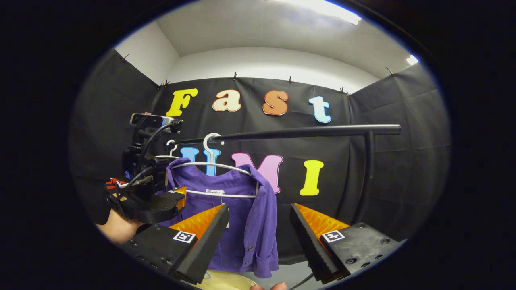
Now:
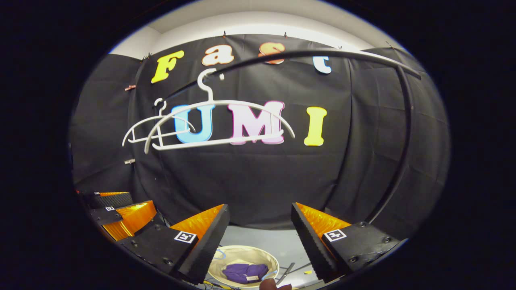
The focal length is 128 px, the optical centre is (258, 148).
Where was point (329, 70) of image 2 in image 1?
[328, 119]
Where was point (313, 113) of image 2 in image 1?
[310, 166]
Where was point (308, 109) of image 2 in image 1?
[306, 163]
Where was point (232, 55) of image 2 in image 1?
[240, 104]
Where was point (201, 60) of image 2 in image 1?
[212, 104]
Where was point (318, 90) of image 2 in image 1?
[316, 142]
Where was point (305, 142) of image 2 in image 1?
[301, 193]
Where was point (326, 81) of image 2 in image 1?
[325, 132]
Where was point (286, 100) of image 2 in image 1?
[285, 154]
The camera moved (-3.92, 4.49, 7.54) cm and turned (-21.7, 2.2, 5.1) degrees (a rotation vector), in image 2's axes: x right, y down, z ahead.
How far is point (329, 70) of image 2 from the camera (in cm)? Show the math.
In image 1: (328, 119)
Lens distortion: too large to triangulate
Depth by eye: about 72.0 cm
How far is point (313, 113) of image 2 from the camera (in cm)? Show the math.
In image 1: (310, 166)
Lens distortion: too large to triangulate
Depth by eye: about 78.9 cm
